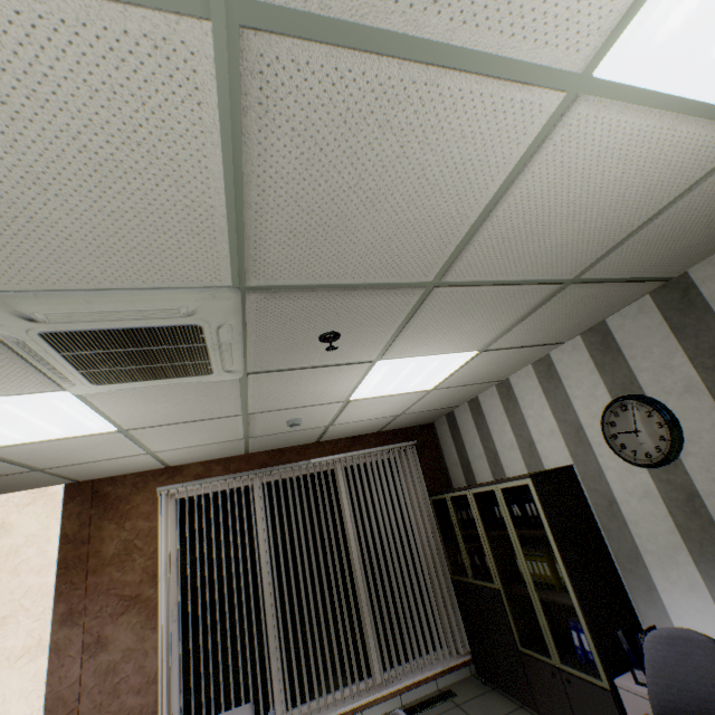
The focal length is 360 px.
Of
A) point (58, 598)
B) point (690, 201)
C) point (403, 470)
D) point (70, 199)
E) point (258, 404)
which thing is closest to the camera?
point (70, 199)

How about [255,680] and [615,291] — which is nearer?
[615,291]

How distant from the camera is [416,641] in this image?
482 centimetres

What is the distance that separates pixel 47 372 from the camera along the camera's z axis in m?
1.85

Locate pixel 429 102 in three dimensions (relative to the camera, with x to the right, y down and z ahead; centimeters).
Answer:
(21, -73, 102)

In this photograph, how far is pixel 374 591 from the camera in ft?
15.2

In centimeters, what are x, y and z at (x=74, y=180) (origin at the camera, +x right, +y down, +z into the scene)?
(-80, -50, 101)

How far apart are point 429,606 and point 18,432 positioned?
4.88 meters

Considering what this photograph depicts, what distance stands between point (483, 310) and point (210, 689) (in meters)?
5.14

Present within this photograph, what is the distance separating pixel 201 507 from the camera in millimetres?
4836

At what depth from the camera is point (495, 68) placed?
988mm

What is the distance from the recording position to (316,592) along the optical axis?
4.77 meters

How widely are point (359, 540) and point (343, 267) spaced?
15.3ft

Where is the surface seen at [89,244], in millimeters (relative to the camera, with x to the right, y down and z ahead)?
(-911, -386, 1218)

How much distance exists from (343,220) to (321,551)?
454cm

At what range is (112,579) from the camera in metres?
4.14

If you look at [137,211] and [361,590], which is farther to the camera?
[361,590]

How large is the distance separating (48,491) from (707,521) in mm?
6495

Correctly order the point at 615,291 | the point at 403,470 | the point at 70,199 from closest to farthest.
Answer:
the point at 70,199
the point at 615,291
the point at 403,470

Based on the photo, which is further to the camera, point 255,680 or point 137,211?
point 255,680

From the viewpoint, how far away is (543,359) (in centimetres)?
375

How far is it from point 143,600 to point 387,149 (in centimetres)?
526

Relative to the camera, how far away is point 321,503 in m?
4.94
